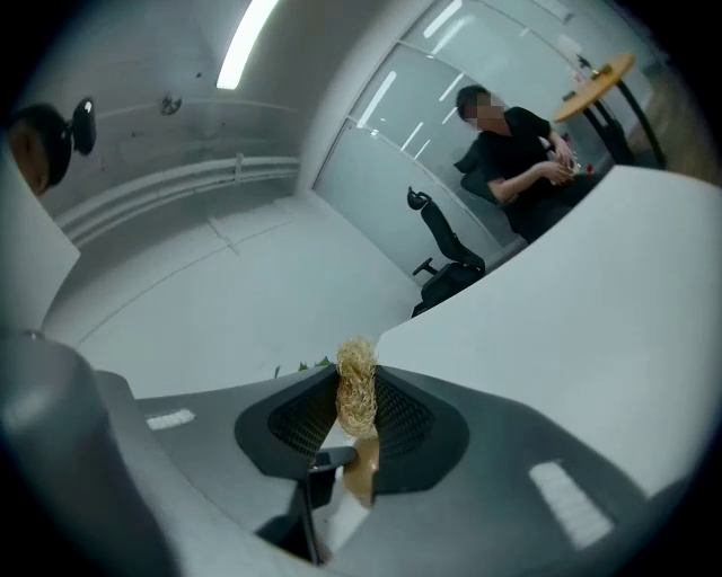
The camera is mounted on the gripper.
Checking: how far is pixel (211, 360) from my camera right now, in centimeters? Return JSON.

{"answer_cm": 89.7}

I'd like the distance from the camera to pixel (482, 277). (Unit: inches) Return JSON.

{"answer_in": 44.6}

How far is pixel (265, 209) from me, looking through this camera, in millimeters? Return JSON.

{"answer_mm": 1928}

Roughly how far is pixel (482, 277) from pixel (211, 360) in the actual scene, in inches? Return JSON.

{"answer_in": 80.6}

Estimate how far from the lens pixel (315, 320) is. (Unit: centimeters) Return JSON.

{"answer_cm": 149.6}

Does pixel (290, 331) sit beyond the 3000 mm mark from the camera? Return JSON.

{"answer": false}

